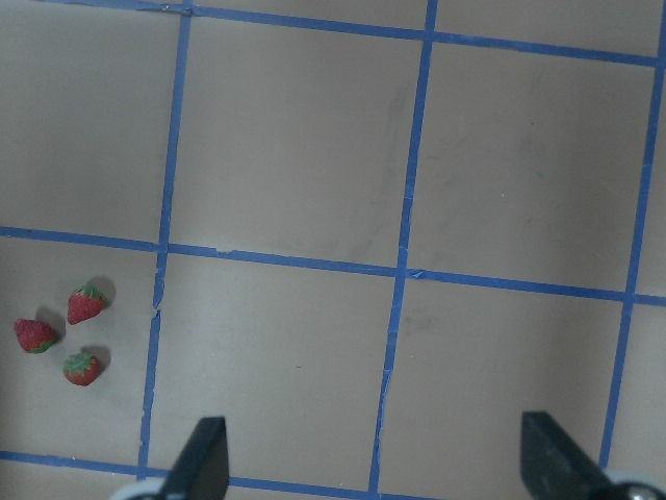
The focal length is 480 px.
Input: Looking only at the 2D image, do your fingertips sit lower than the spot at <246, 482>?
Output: No
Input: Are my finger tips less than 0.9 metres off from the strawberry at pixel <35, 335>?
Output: Yes
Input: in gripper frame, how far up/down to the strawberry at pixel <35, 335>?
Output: Down: 0.057 metres
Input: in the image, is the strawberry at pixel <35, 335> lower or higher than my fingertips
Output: Higher
